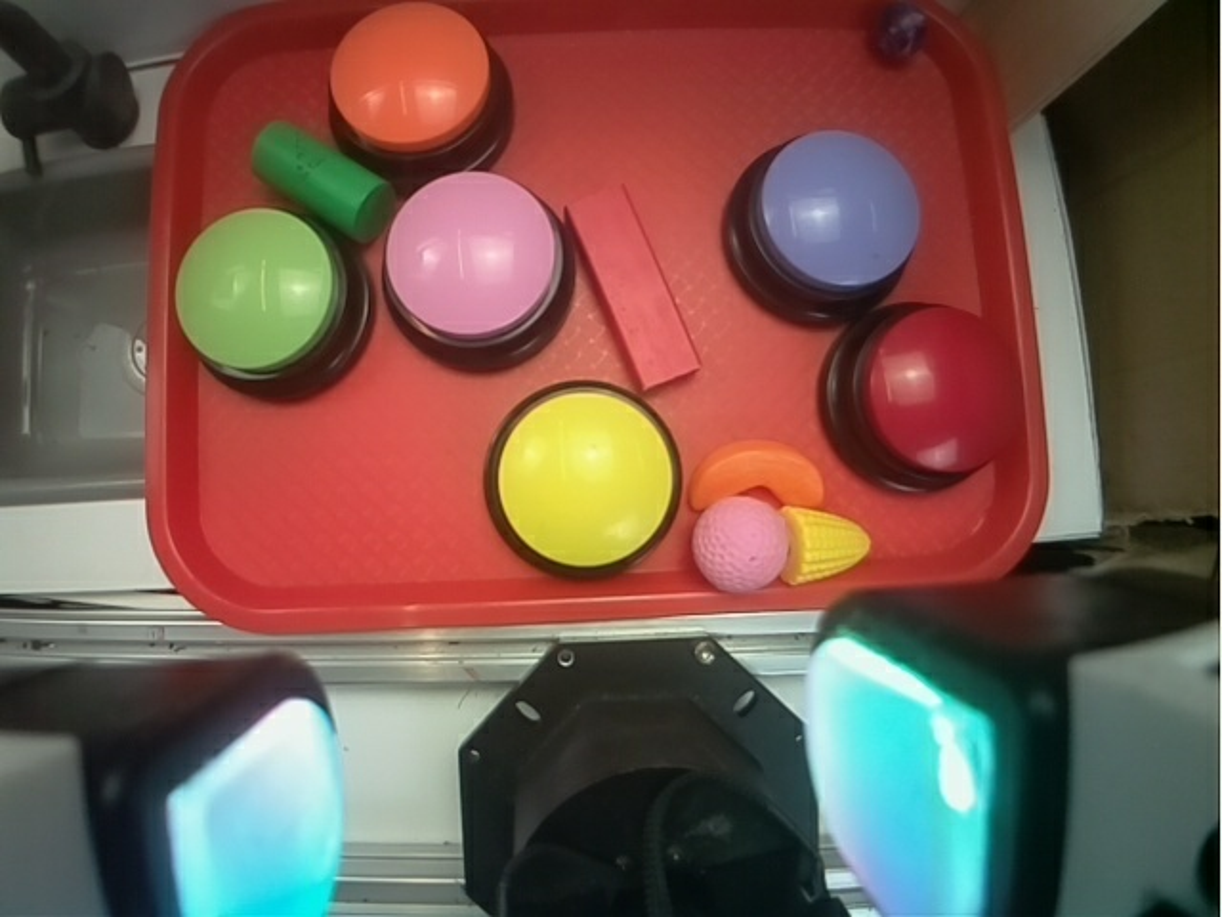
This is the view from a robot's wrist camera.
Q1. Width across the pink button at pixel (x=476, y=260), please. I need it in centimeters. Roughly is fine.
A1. Maybe 7 centimeters.

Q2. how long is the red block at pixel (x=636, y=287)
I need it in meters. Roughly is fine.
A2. 0.09 meters or so.

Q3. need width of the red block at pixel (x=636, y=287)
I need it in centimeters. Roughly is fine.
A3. It's about 3 centimeters across.

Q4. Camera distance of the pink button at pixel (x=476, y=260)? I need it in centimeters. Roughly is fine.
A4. Looks like 26 centimeters.

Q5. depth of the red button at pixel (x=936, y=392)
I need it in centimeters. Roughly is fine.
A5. 26 centimeters or so.

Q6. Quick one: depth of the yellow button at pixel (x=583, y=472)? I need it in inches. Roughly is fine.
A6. Approximately 10 inches.

